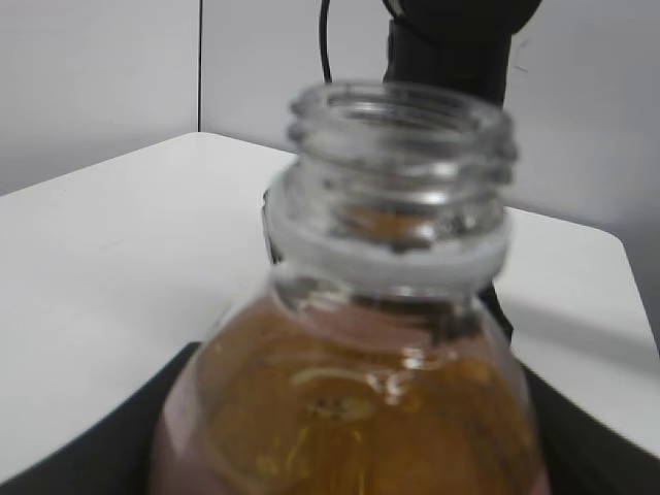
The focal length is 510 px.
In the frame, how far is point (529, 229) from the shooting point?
546mm

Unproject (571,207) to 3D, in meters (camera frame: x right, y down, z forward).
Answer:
(0.281, -0.027, 0.594)

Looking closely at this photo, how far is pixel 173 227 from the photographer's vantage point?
443 millimetres

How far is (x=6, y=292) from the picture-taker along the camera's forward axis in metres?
0.33

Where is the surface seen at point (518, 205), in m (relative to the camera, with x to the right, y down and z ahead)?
(0.227, -0.030, 0.614)

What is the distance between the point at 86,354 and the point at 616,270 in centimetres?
45.6

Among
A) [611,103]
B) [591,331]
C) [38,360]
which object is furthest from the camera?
[611,103]

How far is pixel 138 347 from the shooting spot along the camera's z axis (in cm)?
30.3

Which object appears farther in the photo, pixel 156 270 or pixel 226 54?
pixel 226 54

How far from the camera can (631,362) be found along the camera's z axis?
36.0cm

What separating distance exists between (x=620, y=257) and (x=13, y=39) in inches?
24.43

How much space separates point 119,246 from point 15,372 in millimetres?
146

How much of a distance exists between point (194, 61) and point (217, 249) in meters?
0.36

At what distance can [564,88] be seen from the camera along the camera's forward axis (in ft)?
1.80

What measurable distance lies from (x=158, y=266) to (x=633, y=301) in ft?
1.30

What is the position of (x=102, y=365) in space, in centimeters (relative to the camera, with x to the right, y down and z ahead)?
(-12.7, 7.5, 28.5)

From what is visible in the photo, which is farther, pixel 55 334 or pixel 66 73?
pixel 66 73

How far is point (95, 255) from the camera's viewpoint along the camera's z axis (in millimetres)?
387

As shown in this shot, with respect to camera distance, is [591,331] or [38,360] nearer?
[38,360]

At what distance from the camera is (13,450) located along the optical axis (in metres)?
0.23

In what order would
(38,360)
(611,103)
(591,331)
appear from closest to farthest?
(38,360), (591,331), (611,103)

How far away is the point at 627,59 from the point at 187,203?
0.46 metres

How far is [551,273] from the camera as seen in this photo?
46.3 centimetres
